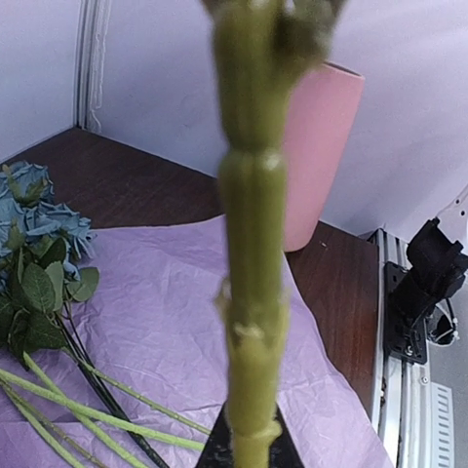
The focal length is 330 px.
Is your hand currently to the right of the bouquet @ column 7, row 249?

yep

To bring the bouquet @ column 7, row 249 to the vase @ column 326, row 99, should the robot move it toward the left or the right side of the image?

right

On the screen, to get to the bouquet @ column 7, row 249, which vertical direction does the vase @ column 326, row 99 need to take?

down

